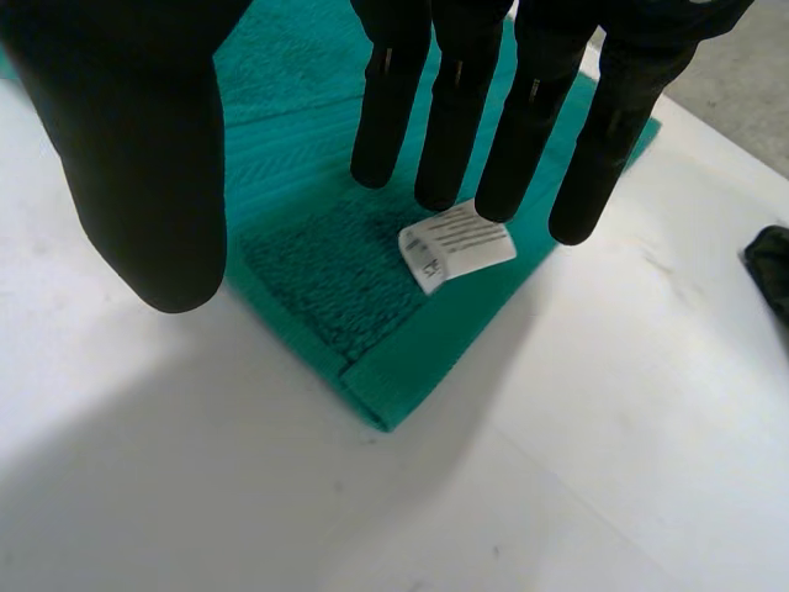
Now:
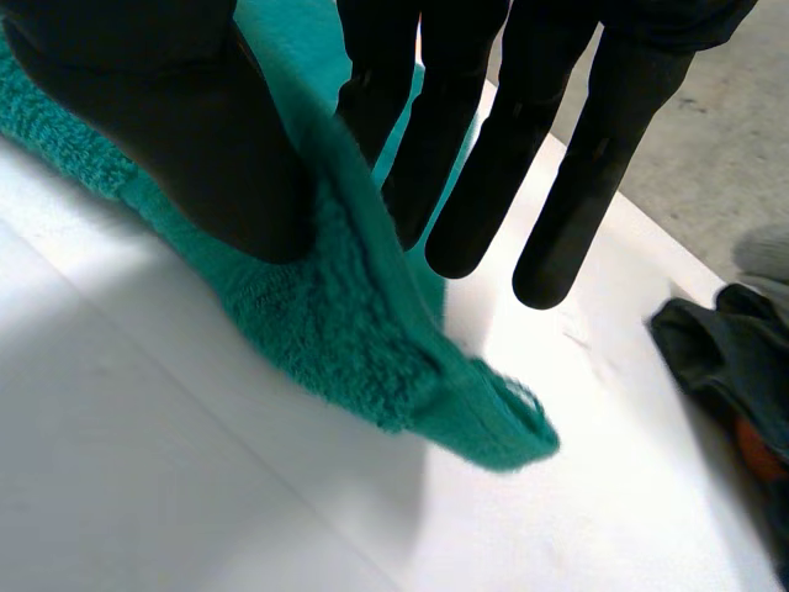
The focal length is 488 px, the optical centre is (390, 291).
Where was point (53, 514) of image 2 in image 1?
[250, 334]
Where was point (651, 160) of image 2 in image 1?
[761, 99]
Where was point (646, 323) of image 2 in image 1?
[741, 255]
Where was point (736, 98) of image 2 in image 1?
out of view
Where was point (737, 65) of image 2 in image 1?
out of view
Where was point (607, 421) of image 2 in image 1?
[686, 332]
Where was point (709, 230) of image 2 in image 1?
out of view
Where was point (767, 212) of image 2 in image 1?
out of view
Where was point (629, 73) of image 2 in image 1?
on the gripper
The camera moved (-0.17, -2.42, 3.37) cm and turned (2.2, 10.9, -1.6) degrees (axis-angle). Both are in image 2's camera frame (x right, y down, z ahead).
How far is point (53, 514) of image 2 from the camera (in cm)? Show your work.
Same point in image 1: (250, 334)
Lens distortion: small
With the camera's turn undone = (250, 334) rotated by (-2.2, -10.9, 1.6) degrees = (140, 352)
Shift in y = 352 - 514 = -162 px
Pixels from centre = 352 - 291 = 61 px
Depth = (focal length * move down - pixels from centre * move ahead) / shift = (488 * (-2.42) - 61 * 3.37) / (-162) = (-1180.96 - 205.57) / (-162) = -1386.53 / (-162) = 8.6 cm
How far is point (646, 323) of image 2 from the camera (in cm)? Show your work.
Same point in image 1: (741, 255)
Lens distortion: small
With the camera's turn undone = (741, 255) rotated by (-2.2, -10.9, 1.6) degrees = (616, 284)
Shift in y = 284 - 323 = -39 px
Pixels from centre = 284 - 291 = -7 px
Depth = (focal length * move down - pixels from centre * move ahead) / shift = (488 * (-2.42) - (-7) * 3.37) / (-39) = (-1180.96 - (-23.59)) / (-39) = -1157.37 / (-39) = 29.7 cm
